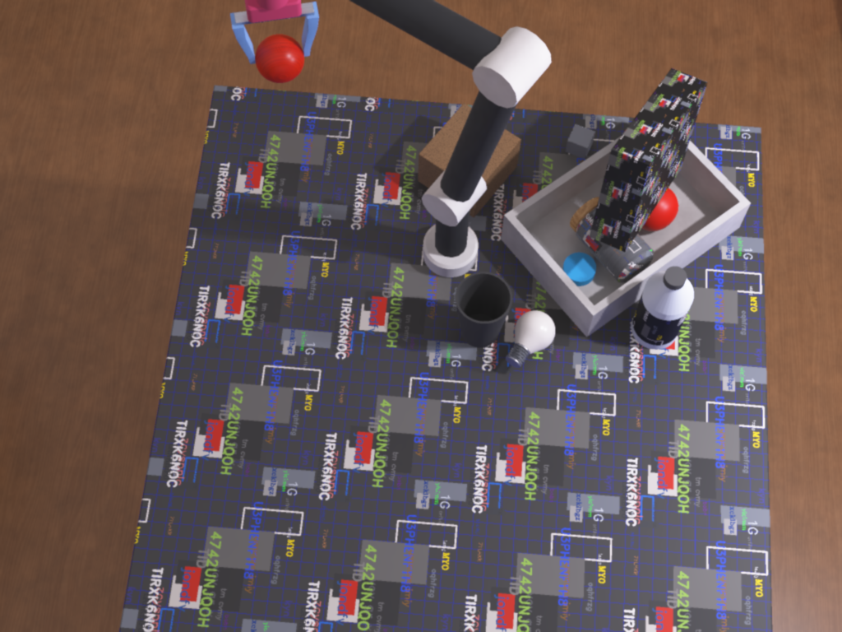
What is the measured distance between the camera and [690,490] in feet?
6.24

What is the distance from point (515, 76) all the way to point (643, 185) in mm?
379

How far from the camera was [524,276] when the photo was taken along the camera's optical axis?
2036 millimetres

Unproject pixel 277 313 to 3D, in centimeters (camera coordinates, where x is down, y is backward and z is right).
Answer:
(-0.3, -200.6, -20.9)

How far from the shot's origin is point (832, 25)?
10.659 feet

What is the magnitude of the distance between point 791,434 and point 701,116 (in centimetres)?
77.5

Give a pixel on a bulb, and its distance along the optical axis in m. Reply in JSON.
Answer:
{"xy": [530, 336], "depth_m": 1.941}

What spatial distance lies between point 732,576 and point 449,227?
2.004 ft

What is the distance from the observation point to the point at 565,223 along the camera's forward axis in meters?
2.07

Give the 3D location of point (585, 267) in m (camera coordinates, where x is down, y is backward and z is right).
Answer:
(-0.072, -2.023, 0.241)

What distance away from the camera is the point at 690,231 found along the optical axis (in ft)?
6.78

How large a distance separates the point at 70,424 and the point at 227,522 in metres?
1.04

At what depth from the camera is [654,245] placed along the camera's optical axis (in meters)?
2.06

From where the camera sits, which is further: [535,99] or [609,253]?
[535,99]

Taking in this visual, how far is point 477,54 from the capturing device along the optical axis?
5.049 feet

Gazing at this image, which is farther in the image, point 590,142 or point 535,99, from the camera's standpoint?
point 535,99

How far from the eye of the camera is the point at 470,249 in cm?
201.4

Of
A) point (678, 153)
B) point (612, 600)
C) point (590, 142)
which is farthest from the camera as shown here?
point (590, 142)

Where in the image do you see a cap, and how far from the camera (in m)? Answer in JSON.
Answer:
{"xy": [580, 268], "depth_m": 2.022}
